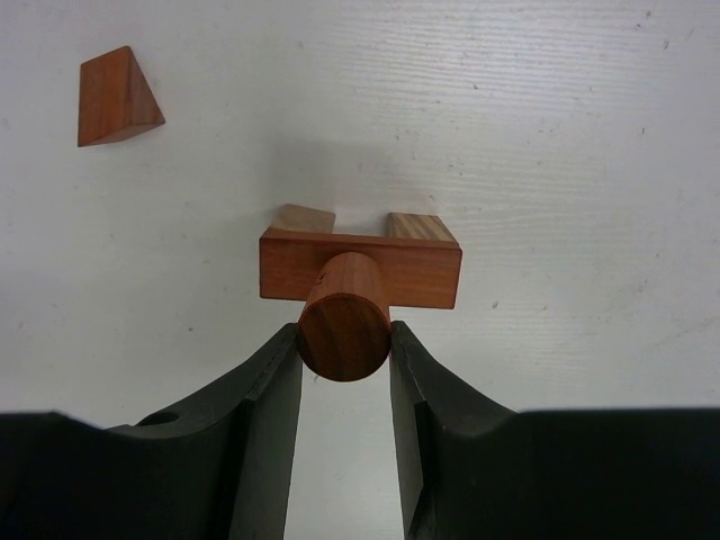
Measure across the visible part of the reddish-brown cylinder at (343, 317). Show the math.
Actual size: about 2.7 cm
Endpoints: (299, 317), (389, 317)
Size in the image = 389 - 299 = 90 px
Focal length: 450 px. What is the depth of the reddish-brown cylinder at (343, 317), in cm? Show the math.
Depth = focal length * actual size / size in the image = 450 * 2.7 / 90 = 13.5 cm
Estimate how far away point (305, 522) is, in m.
0.069
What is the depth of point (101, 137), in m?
0.210
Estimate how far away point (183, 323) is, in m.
0.286
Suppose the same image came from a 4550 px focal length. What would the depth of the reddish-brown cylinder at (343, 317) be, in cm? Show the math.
Depth = focal length * actual size / size in the image = 4550 * 2.7 / 90 = 136.5 cm
